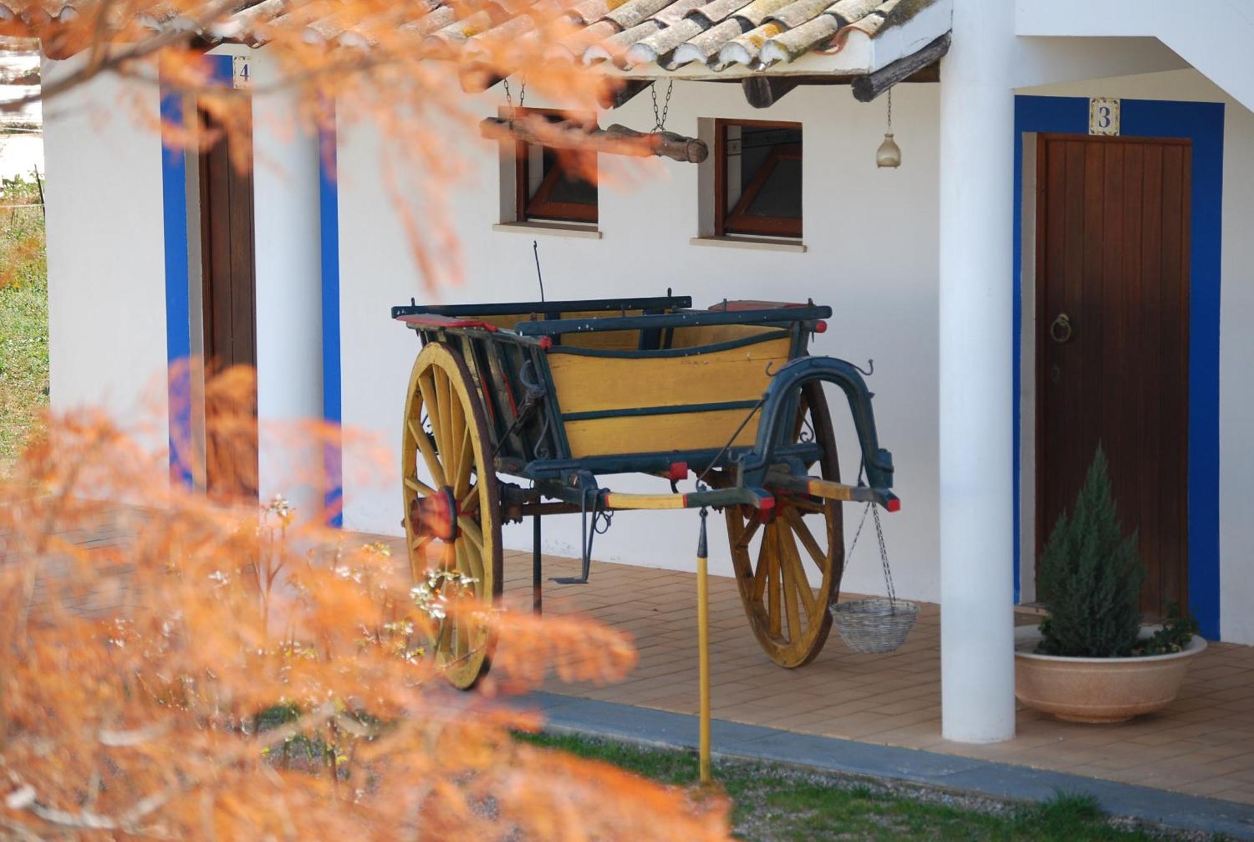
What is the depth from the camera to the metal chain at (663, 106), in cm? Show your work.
Opposite edges: (654, 82), (654, 132)
True size across the view ≈ 25.3 cm
Apparent size = 132 − 82 = 50 px
Focal length ≈ 3530 px
Depth = focal length × true size / apparent size = 3530 × 25.3 / 50 = 1786.2 cm
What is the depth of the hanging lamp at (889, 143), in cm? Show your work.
Opposite edges: (889, 88), (889, 168)
True size across the view ≈ 34.7 cm
Apparent size = 168 − 88 = 80 px
Depth = focal length × true size / apparent size = 3530 × 34.7 / 80 = 1531.1 cm
